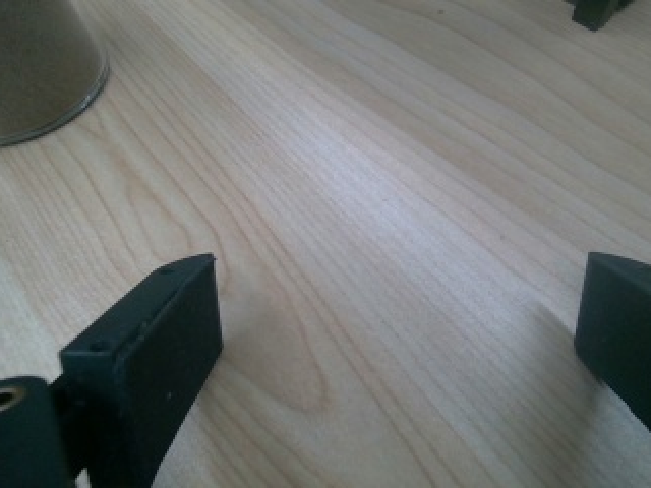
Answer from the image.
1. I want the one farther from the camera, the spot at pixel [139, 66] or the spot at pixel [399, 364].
spot at pixel [139, 66]
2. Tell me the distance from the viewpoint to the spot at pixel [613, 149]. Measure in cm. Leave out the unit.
12.0
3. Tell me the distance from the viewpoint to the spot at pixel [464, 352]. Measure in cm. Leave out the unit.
9.5
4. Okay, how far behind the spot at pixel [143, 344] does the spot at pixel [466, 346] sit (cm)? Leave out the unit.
3.4
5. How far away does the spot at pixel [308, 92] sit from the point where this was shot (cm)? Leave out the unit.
13.7
